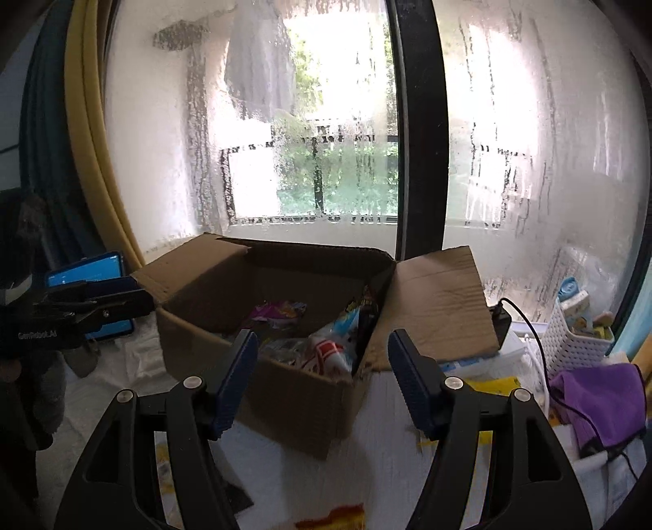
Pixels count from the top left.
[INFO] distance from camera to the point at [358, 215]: 446 millimeters.
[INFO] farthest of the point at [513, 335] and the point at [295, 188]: The point at [295, 188].
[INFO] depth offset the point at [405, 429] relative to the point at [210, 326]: -133 millimeters.
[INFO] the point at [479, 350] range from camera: 154 millimeters.
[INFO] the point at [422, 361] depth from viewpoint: 86 millimeters.
